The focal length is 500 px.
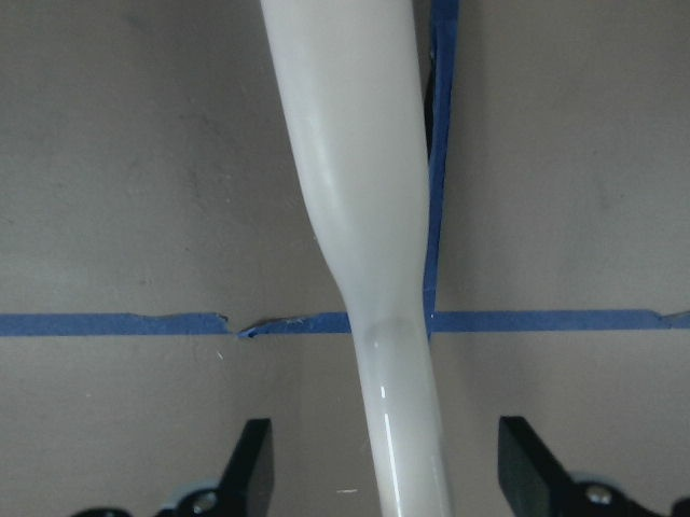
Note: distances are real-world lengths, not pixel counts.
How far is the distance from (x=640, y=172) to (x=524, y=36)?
0.074m

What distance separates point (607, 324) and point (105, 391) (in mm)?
224

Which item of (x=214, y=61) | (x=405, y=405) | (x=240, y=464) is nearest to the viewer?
(x=240, y=464)

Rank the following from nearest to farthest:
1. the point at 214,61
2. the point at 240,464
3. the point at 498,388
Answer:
the point at 240,464 < the point at 214,61 < the point at 498,388

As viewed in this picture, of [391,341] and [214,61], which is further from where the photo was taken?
[214,61]

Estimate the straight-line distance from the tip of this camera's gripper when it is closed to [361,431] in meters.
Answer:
0.076

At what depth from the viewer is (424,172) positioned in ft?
0.476

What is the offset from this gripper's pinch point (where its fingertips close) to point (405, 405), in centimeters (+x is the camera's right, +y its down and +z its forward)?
(0.5, -1.5, -1.2)

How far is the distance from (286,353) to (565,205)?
0.436ft

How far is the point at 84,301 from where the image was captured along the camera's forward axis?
8.01 inches

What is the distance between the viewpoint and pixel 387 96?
0.439 feet

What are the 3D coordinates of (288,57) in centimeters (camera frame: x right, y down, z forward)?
(-1.7, -5.3, 13.2)

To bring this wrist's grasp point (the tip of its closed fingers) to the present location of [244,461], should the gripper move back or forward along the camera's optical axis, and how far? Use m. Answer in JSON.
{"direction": "back", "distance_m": 0.035}

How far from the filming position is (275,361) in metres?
0.218

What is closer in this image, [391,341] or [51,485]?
[391,341]

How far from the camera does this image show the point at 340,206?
0.143 m

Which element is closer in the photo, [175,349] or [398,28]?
[398,28]

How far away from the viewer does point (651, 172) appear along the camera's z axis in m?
0.202

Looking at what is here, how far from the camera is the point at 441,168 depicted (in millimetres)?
195

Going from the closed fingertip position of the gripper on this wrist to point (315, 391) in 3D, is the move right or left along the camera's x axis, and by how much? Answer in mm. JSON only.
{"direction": "left", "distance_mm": 27}

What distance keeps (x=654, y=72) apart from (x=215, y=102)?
16.6 cm

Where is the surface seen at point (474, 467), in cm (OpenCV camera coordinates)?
(6.0, 10.4, 24.3)

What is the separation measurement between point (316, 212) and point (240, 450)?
6.9 centimetres

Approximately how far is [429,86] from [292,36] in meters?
0.071

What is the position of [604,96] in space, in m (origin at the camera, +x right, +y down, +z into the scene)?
(0.097, -0.061, 0.191)

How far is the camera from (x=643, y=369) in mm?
232

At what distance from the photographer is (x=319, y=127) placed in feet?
0.449
